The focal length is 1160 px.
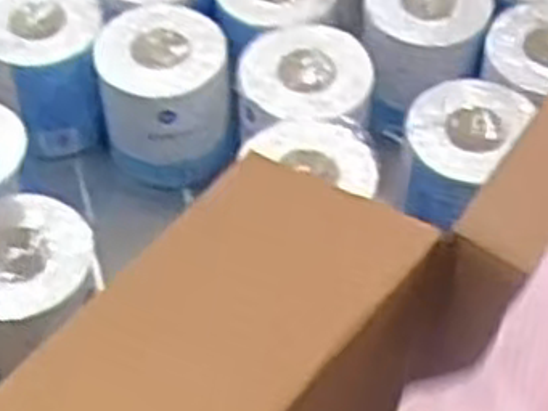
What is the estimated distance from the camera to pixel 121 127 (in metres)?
0.900

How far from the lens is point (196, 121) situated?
0.893 metres

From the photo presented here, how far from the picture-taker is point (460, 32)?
94.2 centimetres

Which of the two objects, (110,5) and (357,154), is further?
(110,5)

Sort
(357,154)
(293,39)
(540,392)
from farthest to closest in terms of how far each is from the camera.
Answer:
(293,39) → (357,154) → (540,392)

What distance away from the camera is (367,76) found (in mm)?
878

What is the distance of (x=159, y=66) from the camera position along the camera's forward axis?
888mm

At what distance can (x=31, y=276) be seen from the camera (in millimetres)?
772

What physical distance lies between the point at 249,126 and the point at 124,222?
161 mm

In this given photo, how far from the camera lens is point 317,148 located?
83.7 centimetres

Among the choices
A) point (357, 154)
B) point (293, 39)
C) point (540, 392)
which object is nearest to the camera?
point (540, 392)

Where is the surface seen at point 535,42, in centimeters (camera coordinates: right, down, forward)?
(21.1, -13.1, 93.7)

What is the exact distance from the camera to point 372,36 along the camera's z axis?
3.105 ft

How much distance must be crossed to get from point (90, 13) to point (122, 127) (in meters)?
0.101

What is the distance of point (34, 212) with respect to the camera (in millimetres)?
789

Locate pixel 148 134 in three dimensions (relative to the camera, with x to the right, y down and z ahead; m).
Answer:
(-0.097, -0.055, 0.898)

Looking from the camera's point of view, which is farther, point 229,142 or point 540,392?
point 229,142

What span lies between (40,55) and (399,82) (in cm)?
29.6

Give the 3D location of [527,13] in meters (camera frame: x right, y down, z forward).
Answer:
(0.208, -0.157, 0.954)

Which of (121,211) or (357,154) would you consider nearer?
(357,154)

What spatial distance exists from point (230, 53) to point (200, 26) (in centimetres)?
3.5

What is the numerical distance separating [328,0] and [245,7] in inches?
2.73

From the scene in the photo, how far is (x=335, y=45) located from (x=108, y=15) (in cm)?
18.4
